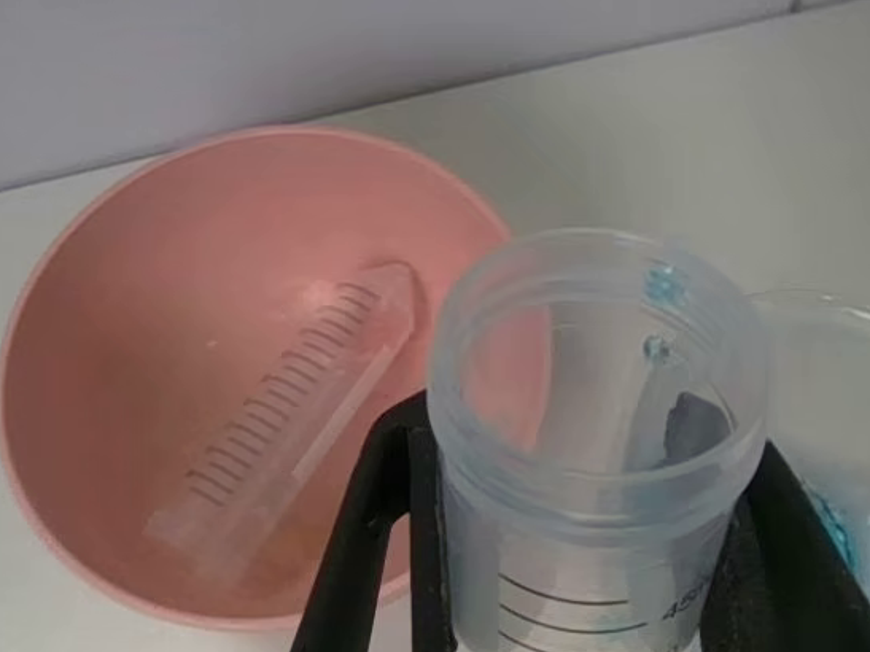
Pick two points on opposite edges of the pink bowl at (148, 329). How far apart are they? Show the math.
True span ≈ 14.4 cm
Edge pixels: (91, 579), (338, 131)
Apparent span = √((338 - 91)² + (579 - 131)²) = 512 px
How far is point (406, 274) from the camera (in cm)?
32.5
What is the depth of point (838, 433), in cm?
25.3
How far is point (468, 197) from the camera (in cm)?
28.5
